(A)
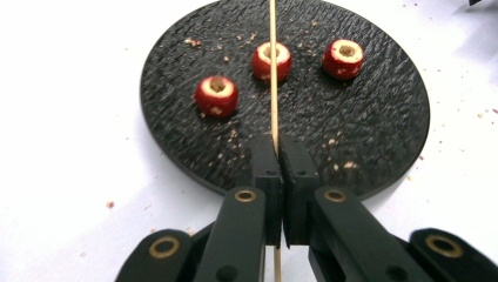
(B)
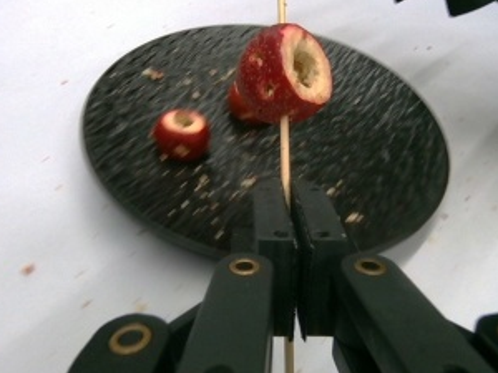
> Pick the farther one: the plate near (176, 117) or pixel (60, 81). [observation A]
Pixel (60, 81)
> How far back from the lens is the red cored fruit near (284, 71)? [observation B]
Approximately 8.6 cm
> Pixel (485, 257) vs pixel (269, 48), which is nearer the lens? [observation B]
Pixel (269, 48)
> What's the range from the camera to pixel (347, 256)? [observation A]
Approximately 5.3 cm
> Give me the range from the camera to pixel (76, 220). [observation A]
Approximately 15.0 cm
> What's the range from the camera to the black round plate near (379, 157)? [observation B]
Approximately 21.0 cm
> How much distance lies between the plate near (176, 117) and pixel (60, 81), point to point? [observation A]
Approximately 11.6 cm
